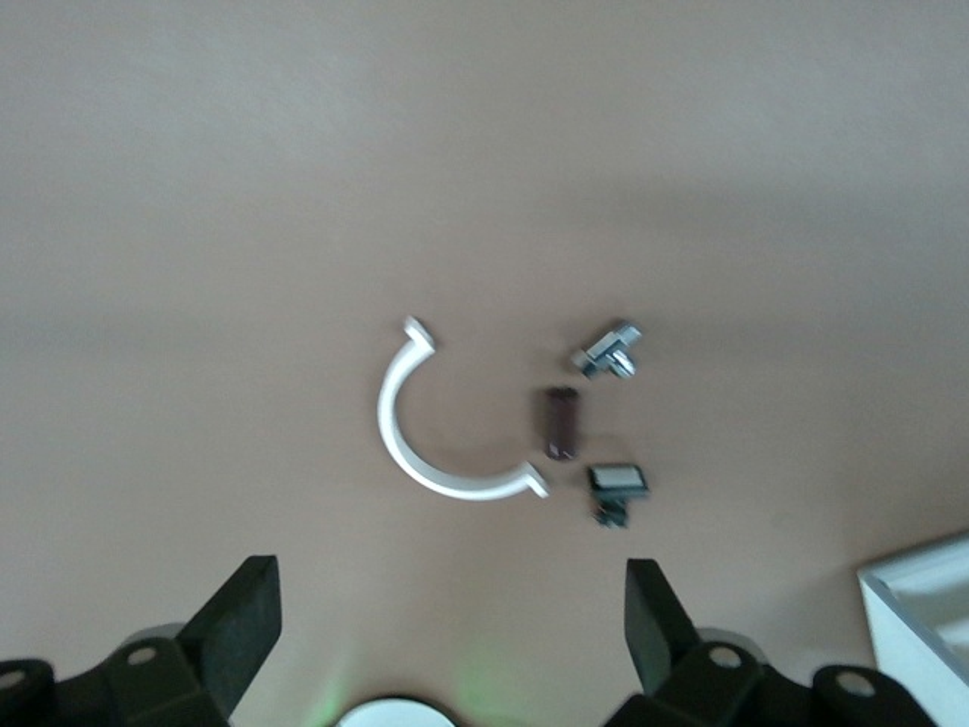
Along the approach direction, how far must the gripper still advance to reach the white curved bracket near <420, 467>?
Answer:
0.367 m
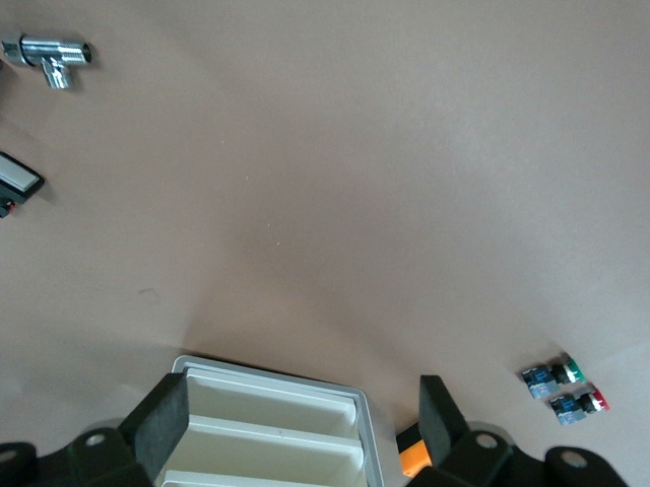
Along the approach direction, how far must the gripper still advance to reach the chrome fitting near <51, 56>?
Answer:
0.167 m
